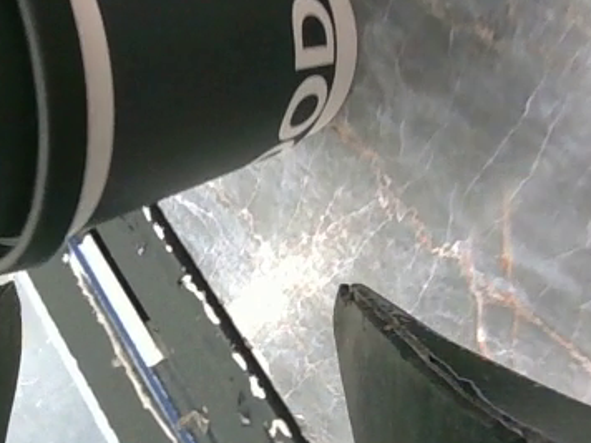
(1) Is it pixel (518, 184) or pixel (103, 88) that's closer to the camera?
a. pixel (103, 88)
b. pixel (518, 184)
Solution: a. pixel (103, 88)
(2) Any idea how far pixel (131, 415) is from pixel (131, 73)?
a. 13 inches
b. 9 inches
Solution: b. 9 inches
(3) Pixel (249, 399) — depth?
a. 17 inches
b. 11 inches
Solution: b. 11 inches
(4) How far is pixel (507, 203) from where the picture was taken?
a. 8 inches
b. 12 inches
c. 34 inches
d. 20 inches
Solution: a. 8 inches
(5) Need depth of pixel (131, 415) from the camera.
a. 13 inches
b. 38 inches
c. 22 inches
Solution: a. 13 inches
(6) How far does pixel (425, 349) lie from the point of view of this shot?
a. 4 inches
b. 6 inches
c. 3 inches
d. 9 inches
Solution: a. 4 inches
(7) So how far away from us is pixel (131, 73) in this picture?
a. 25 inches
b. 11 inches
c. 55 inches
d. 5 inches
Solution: d. 5 inches
